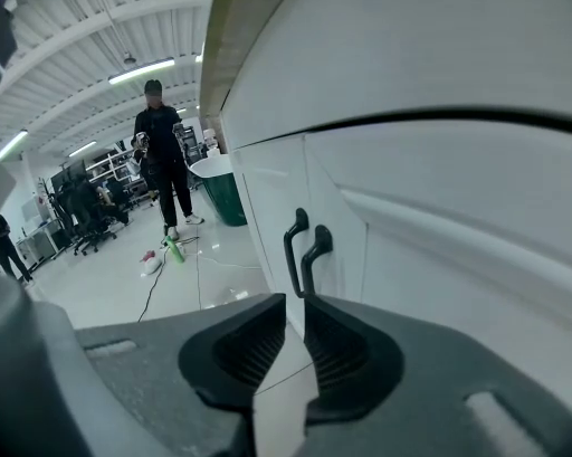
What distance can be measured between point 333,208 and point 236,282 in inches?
37.82

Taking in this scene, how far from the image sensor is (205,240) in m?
1.435

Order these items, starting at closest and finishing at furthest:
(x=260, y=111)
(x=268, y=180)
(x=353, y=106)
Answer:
(x=353, y=106) < (x=260, y=111) < (x=268, y=180)

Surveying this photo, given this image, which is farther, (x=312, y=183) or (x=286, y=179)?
(x=286, y=179)

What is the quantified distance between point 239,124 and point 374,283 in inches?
10.28

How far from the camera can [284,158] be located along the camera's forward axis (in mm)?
139

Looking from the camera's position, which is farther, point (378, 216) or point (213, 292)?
point (213, 292)

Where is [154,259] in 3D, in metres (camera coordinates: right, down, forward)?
(-1.053, 0.271, 1.184)

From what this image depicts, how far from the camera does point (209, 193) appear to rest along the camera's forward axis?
1.431 metres

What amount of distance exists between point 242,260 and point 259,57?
1.106m

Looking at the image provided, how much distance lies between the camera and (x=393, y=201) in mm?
61

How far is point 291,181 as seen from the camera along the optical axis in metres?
0.144

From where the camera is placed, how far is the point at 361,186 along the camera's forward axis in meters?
0.074

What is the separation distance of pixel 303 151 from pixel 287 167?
0.032 m

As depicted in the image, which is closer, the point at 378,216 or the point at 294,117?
the point at 378,216

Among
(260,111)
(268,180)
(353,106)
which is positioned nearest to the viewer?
(353,106)

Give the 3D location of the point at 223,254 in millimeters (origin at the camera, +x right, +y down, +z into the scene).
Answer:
(-454, 192, 1212)

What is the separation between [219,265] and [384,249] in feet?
3.851

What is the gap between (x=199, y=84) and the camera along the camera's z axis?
0.567 ft

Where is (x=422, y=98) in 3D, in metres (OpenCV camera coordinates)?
(0.041, -0.038, 0.033)

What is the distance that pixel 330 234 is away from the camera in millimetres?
116

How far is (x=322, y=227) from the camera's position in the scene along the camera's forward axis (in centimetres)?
12.1

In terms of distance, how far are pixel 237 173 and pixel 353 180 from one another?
33.3cm
